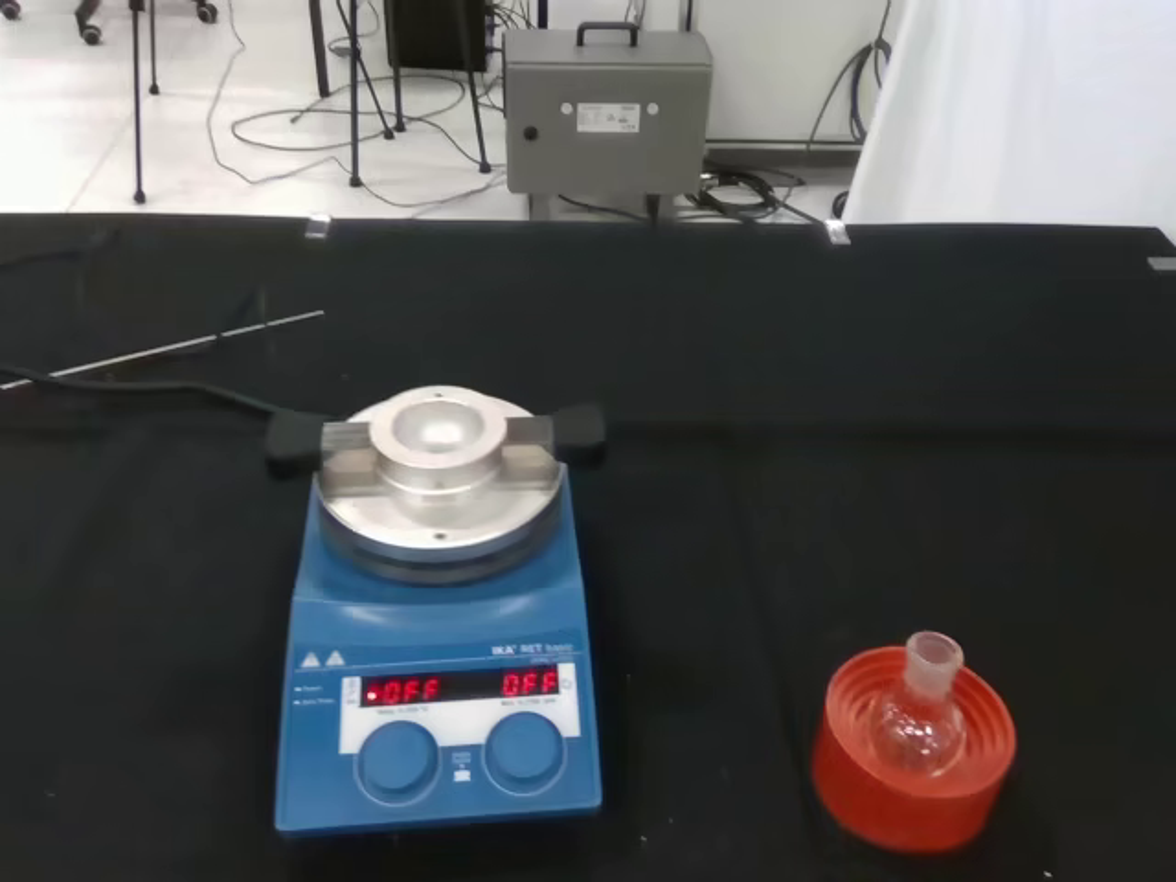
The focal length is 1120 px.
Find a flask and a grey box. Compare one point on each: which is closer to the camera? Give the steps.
Flask: pixel (915, 719), depth ≈ 56.4 cm
Grey box: pixel (607, 113), depth ≈ 224.5 cm
Comparison: 56.4 < 224.5
Closer: flask
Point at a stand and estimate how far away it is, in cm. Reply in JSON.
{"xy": [901, 811], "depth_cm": 55.1}
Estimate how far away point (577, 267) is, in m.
1.016
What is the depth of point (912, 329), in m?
0.956
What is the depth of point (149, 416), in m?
0.816
